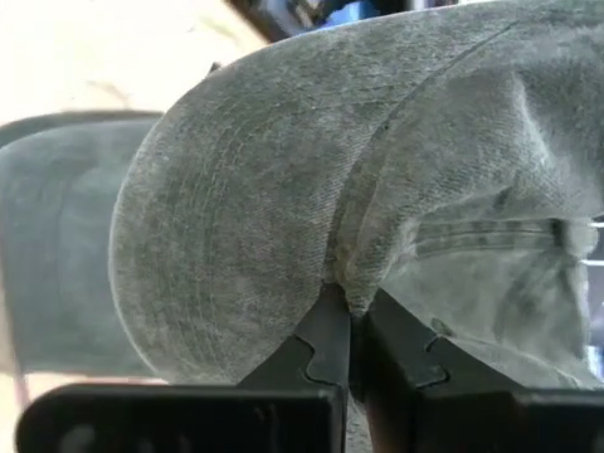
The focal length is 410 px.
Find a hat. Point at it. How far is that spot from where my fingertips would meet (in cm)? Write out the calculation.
Where the fingertips would meet: pixel (337, 302), depth ≈ 11.0 cm
Hat: pixel (53, 174), depth ≈ 21.2 cm
Forward = object depth - fingertip depth = 21.2 - 11.0 = 10.2 cm
Right of the fingertips ≈ -13.9 cm
Down from the fingertips ≈ -4.9 cm
Straight-line distance = √(forward² + right² + down²) = √(10.2² + (-13.9)² + (-4.9)²) = 17.9 cm
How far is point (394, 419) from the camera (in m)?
0.06
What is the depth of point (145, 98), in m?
0.35
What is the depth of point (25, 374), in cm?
22.1
